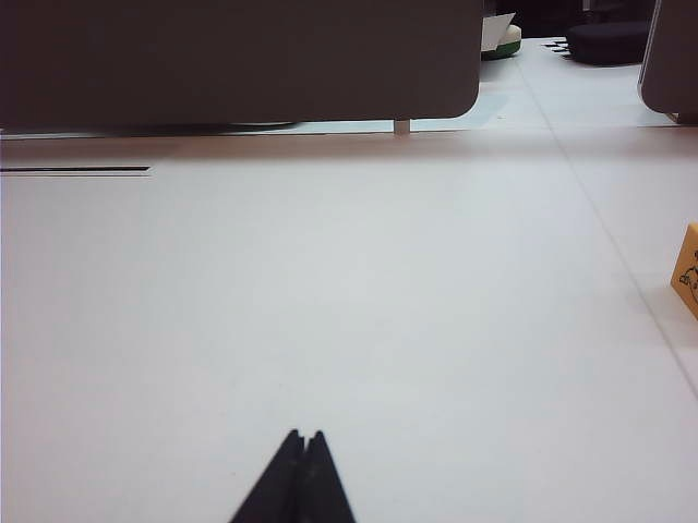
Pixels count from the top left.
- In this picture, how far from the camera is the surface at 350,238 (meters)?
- 0.462 meters
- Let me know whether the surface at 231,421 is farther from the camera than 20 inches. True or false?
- false
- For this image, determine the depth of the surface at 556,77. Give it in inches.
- 36.4 inches
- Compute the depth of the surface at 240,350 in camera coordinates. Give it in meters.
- 0.338 meters
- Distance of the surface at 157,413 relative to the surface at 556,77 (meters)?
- 0.907 meters
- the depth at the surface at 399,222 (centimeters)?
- 48.1 centimeters
